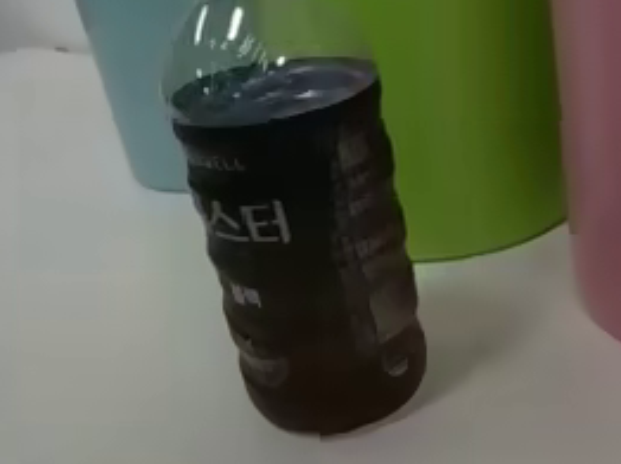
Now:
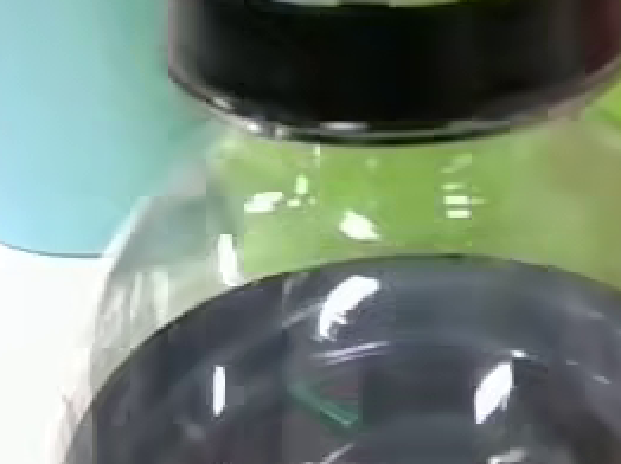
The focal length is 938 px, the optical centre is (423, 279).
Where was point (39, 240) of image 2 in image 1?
[179, 183]
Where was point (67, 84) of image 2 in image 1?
hidden
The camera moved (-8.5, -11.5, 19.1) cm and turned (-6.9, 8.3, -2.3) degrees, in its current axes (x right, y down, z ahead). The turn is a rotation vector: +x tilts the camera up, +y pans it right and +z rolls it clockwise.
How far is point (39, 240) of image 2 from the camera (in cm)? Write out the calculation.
In image 1: (179, 183)
Lens distortion: small
Corrected for the turn = (179, 183) rotated by (6.9, -8.3, 2.3) degrees = (27, 45)
Shift in y = 45 - 240 = -195 px
Pixels from centre = 45 - 279 = -234 px
Depth = (focal length * move down - pixels from centre * move ahead) / shift = (938 * (-11.5) - (-234) * 19.1) / (-195) = (-10787 - (-4469.4)) / (-195) = -6317.6 / (-195) = 32.4 cm
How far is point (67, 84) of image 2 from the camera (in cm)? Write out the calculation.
In image 1: hidden, so can't triangulate
Depth by eye ≈ 28.7 cm
